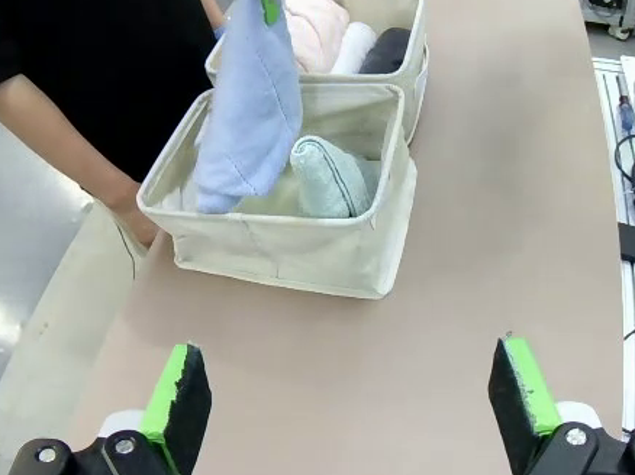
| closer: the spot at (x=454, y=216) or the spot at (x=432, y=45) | spot at (x=454, y=216) |
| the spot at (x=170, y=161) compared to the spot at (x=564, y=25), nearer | spot at (x=170, y=161) |
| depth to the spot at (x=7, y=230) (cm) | 209.1 |
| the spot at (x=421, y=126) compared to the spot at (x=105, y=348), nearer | spot at (x=105, y=348) |
